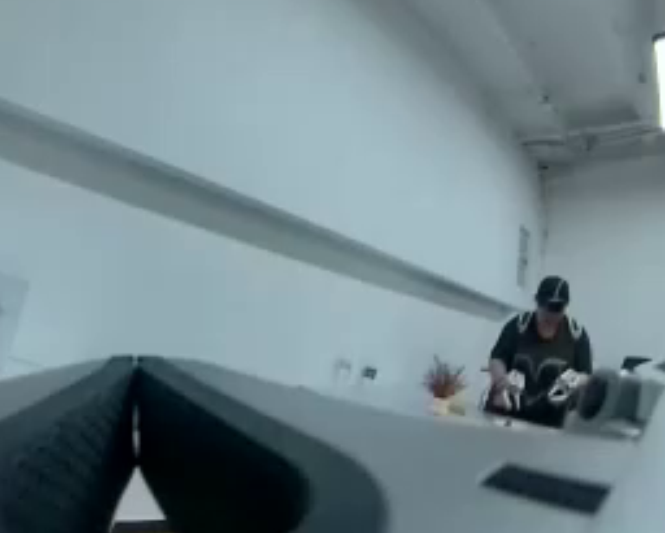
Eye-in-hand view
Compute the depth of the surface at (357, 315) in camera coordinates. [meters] I'd say 2.26 m.
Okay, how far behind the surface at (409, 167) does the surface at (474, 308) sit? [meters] About 1.12 m.
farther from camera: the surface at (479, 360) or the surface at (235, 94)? That's the surface at (479, 360).
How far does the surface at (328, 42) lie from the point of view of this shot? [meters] It's about 1.78 m away.
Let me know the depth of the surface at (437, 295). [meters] The camera is 2.93 m from the surface at (437, 295).
